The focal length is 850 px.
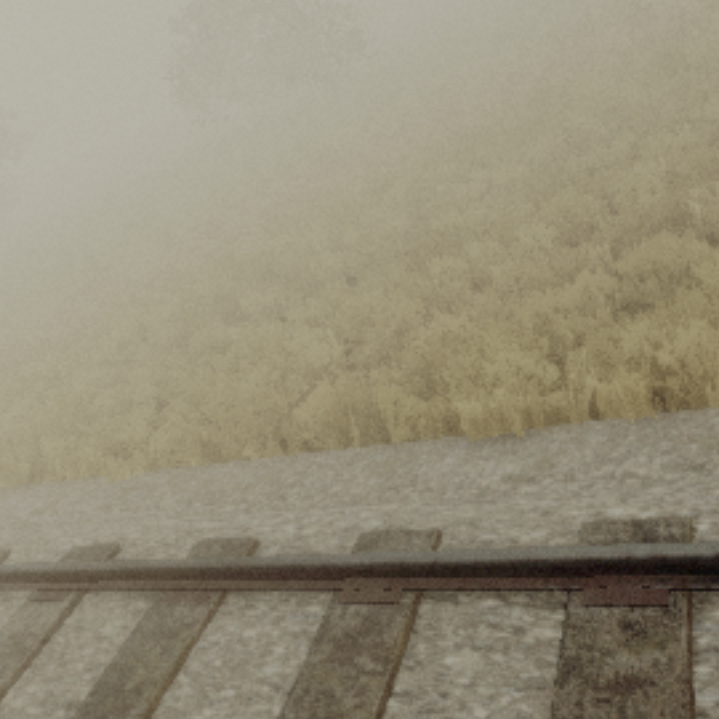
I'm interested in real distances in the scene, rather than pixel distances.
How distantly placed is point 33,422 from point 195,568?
20.7ft

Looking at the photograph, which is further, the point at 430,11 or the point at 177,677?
the point at 430,11

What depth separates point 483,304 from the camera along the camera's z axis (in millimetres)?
9531

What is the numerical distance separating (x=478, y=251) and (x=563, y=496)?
555 cm

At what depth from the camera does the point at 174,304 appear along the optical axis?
48.0 feet

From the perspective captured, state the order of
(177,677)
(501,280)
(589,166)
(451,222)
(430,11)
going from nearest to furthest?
(177,677) < (501,280) < (451,222) < (589,166) < (430,11)

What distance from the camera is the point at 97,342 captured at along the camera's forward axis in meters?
14.6

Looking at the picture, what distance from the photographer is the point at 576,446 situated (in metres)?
6.48

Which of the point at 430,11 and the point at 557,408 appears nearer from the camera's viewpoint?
the point at 557,408

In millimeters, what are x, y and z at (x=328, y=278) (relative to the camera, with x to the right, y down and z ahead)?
(-515, -1243, 12816)

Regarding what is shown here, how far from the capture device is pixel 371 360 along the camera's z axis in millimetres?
9785

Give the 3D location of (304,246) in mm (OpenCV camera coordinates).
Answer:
(-980, -1956, 14515)

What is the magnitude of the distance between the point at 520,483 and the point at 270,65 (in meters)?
30.2

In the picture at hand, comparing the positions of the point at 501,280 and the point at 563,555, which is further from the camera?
the point at 501,280

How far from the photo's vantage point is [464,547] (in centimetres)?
564

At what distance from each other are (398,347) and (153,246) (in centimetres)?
1212

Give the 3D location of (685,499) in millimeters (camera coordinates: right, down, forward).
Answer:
(1728, 728, 5415)

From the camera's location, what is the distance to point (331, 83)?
33421 millimetres

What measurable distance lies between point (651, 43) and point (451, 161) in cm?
605

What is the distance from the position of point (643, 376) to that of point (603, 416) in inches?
32.7

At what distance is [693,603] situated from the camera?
472cm

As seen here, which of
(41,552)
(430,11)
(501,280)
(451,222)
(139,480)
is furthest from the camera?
(430,11)

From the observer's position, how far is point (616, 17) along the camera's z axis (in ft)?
74.6
